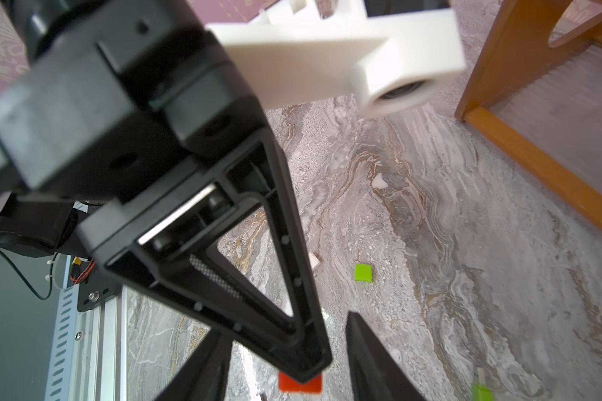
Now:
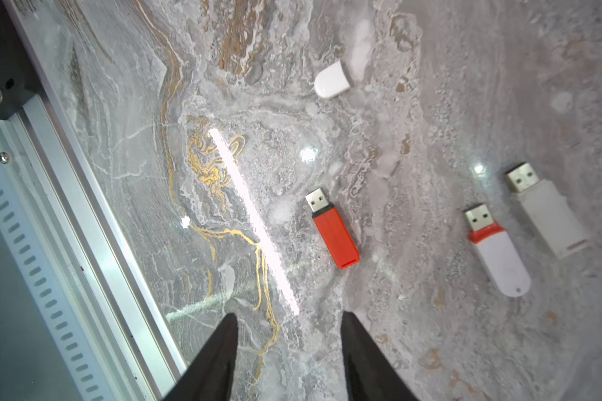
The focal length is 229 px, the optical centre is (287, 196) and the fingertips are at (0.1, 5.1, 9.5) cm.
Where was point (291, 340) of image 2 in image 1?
out of view
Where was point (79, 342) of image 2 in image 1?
out of view
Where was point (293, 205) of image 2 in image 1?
out of view
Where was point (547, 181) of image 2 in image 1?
out of view
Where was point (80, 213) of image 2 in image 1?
[105, 387]
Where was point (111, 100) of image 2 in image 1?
[155, 308]
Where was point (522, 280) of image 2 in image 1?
out of view
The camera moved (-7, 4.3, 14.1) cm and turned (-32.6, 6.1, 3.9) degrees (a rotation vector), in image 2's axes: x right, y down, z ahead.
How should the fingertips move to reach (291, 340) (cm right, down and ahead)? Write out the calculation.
Match in image 1: out of view, so can't triangulate
Depth by eye ~ 17.7 cm
Right of the camera ~ 0.3 cm
Down from the camera ~ 10.4 cm
From the fingertips = (right, down, depth) - fingertips = (0.3, 10.4, 17.7) - (0.1, 5.1, 9.5) = (0.2, 5.3, 8.2) cm
Between the fingers? no
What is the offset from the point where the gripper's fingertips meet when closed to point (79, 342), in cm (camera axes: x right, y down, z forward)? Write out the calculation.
Match in image 1: out of view, so can't triangulate
Depth by eye ~ 22.1 cm
Right of the camera ~ -20.1 cm
Down from the camera ~ 13.2 cm
From the fingertips = (right, down, depth) - fingertips = (-20.1, 13.2, 22.1) - (0.1, 5.1, 9.5) = (-20.2, 8.1, 12.6) cm
Between the fingers? no
